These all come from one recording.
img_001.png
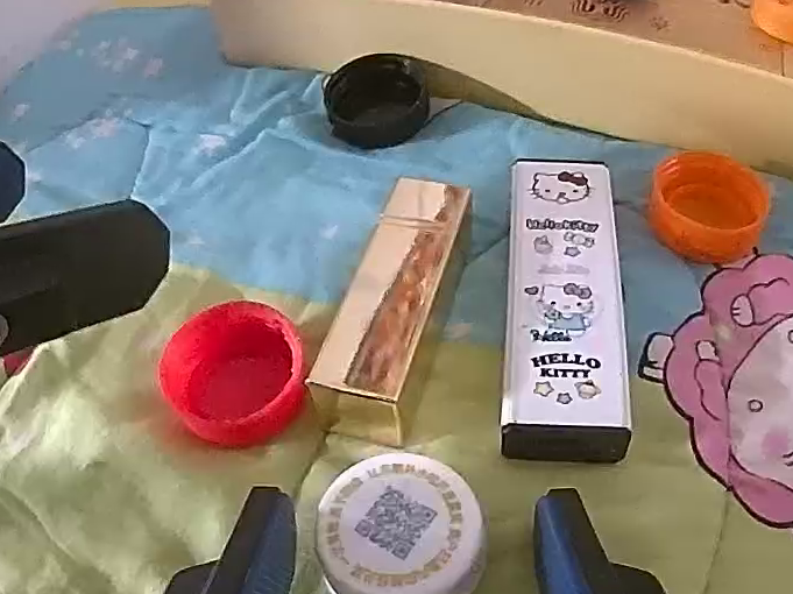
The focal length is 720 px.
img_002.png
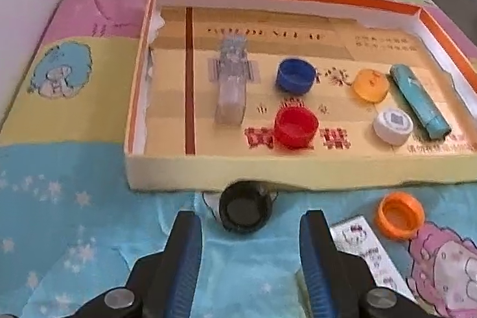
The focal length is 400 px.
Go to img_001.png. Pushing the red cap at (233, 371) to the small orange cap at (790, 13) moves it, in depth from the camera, farther
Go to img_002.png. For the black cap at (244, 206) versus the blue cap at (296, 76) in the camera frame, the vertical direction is down.
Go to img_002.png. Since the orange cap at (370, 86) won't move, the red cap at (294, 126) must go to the right in the image to meet it.
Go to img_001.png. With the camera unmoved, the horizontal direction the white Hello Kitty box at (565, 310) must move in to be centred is left.
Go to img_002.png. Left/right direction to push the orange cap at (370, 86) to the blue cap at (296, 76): left.
